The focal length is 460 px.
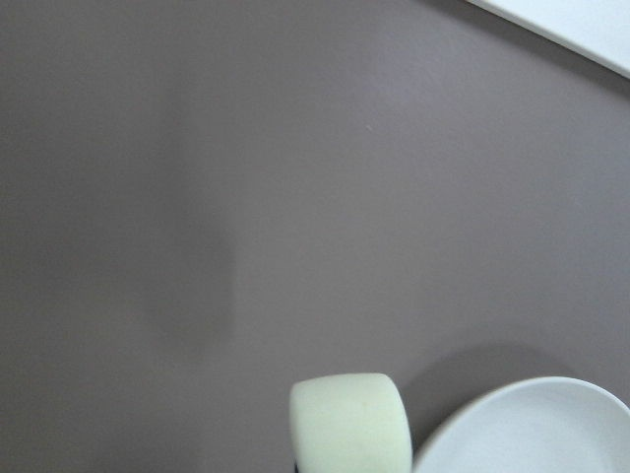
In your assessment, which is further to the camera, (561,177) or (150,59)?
(561,177)

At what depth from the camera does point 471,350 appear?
28.9 centimetres

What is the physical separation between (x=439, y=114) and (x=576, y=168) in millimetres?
111

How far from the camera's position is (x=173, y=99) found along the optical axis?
0.238m

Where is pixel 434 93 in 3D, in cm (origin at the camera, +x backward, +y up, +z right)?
(-28.4, 9.0, 7.4)

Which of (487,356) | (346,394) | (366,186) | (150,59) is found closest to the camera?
(346,394)

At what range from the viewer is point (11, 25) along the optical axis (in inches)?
8.53

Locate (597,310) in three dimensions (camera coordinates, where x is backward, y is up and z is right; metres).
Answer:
(-0.319, -0.051, 0.197)

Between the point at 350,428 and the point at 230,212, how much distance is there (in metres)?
0.153

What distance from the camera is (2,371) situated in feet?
0.704

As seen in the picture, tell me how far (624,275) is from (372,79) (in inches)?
9.06

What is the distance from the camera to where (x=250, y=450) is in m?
0.247

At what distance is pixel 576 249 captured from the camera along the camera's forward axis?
0.315 meters

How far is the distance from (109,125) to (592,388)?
0.321m

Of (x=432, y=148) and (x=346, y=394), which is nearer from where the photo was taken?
(x=346, y=394)

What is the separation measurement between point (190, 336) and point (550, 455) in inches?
9.69

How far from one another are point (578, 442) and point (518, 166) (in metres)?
0.190

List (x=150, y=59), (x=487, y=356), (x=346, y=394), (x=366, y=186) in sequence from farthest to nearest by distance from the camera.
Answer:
1. (x=487, y=356)
2. (x=366, y=186)
3. (x=150, y=59)
4. (x=346, y=394)

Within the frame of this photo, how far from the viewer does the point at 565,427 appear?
302 mm

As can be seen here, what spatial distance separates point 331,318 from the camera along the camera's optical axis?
0.263m

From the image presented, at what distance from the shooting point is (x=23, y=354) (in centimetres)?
21.7

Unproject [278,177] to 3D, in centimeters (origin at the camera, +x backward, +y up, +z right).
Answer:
(-25.5, 3.4, -2.1)
